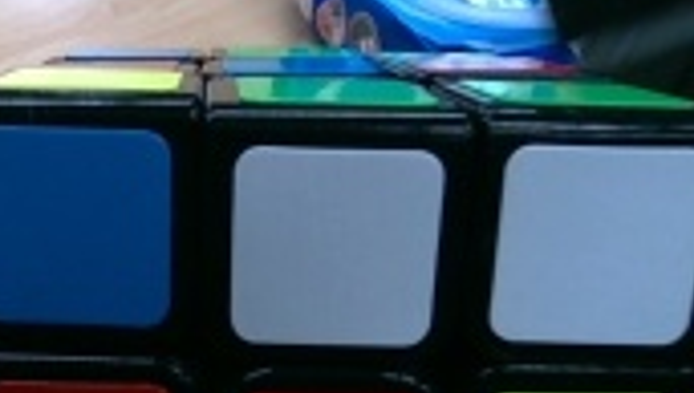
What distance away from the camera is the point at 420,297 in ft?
0.228

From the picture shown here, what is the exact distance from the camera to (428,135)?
0.067m

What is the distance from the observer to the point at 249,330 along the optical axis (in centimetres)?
6.8

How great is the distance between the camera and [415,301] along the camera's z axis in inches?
2.74

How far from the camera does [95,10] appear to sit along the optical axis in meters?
0.359

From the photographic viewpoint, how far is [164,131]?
0.211 ft

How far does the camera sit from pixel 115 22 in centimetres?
35.3

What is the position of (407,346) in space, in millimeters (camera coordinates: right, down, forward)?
(4, 12, 70)

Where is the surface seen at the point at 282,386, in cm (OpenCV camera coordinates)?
(-0.5, 1.5, 6.9)

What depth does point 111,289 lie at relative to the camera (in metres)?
0.066

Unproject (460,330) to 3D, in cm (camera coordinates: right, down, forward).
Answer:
(0.8, 1.0, 7.1)

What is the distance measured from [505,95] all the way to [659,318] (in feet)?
0.069

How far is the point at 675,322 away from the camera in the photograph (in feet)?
0.240

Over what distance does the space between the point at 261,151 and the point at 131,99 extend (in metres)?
0.010

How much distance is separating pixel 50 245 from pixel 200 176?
0.042ft

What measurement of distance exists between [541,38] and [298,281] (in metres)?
0.282
